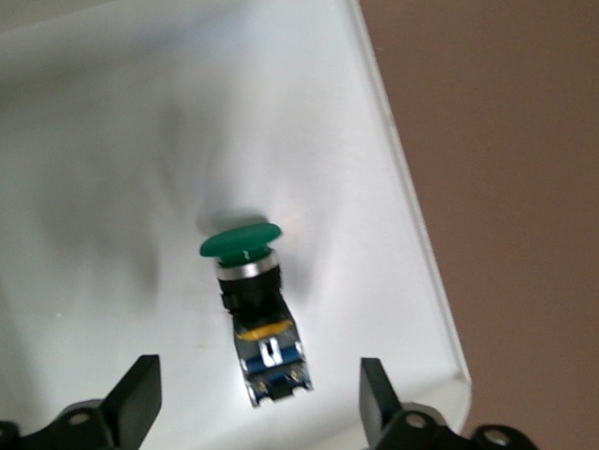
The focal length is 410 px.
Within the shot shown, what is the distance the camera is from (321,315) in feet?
0.79

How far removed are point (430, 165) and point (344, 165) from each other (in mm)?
79

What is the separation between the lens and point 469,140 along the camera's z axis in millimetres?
285

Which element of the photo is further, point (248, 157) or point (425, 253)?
point (425, 253)

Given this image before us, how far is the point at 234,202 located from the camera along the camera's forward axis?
21.9 cm

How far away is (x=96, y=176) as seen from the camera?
0.656ft

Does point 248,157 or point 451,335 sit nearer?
point 248,157

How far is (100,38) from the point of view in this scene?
19.3 centimetres

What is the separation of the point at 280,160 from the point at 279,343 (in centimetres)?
9.7

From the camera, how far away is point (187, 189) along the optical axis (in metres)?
0.21

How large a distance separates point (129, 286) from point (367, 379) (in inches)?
5.36

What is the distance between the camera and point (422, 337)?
0.26m

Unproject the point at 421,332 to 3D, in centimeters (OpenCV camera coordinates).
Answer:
(7.9, 6.9, 26.3)

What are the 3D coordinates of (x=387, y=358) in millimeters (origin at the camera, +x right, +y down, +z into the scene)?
(55, 84, 257)

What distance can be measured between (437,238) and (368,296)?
0.08 metres

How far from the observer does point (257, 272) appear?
0.661ft

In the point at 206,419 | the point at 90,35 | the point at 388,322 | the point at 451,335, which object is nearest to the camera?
the point at 90,35

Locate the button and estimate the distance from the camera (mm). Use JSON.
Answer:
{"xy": [254, 316], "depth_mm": 205}
